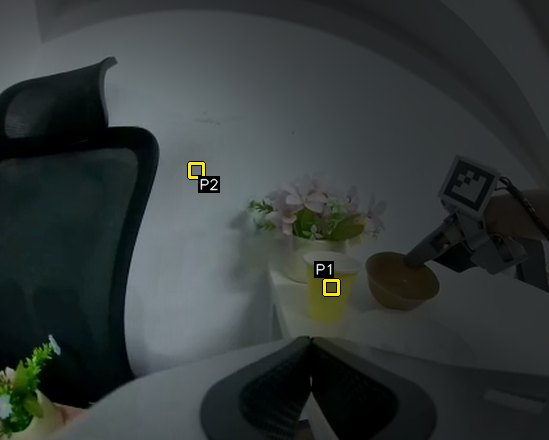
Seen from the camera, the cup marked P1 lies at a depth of 21 cm.
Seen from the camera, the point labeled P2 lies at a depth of 39 cm.
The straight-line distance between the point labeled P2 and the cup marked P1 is 34 cm.
